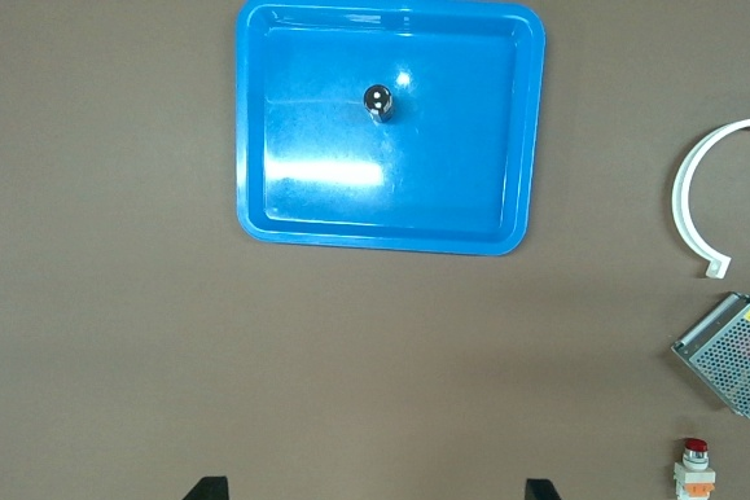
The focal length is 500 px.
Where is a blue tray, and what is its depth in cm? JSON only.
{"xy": [434, 180], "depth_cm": 58.8}
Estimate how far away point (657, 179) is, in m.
0.578
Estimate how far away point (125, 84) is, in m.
0.578
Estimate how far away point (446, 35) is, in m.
0.556
